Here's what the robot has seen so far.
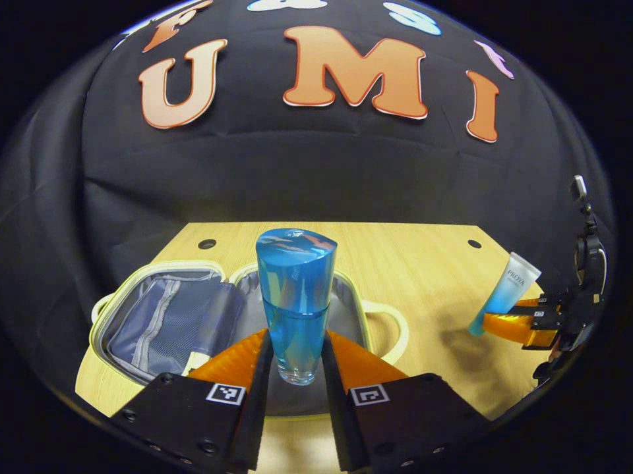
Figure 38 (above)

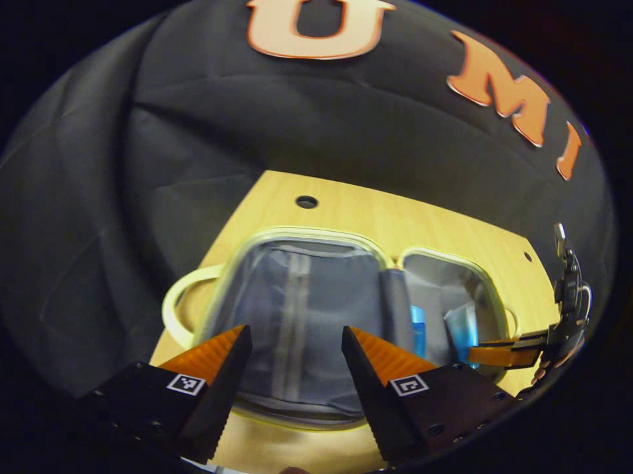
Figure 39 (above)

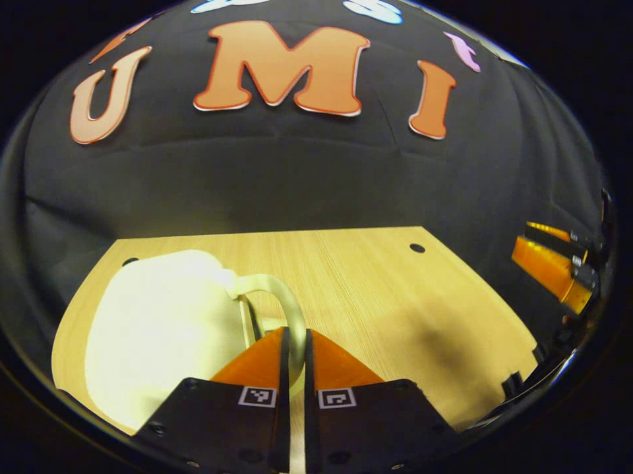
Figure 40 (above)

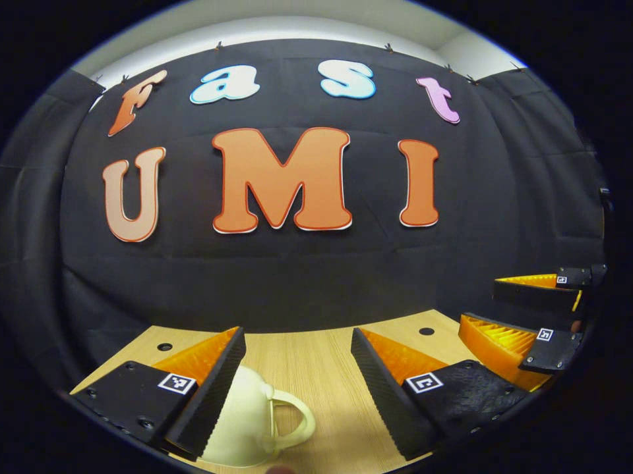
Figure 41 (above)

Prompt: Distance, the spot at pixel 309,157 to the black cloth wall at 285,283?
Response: 43.7 centimetres

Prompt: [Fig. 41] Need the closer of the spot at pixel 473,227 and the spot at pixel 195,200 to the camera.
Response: The spot at pixel 195,200

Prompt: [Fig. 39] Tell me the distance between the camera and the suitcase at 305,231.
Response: 33.7 centimetres

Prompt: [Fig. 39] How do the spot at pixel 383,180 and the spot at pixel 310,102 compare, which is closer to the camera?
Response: The spot at pixel 310,102

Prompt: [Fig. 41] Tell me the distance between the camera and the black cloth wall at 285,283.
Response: 63.5 centimetres

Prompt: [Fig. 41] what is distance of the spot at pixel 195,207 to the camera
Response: 56.1 centimetres

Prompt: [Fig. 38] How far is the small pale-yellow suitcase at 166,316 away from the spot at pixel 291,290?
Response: 37.2 centimetres

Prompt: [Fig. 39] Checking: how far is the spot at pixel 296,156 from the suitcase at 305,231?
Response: 34.3 centimetres

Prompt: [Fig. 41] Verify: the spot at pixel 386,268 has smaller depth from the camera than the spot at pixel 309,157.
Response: Nope

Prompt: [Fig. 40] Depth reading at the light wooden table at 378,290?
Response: 41.6 centimetres

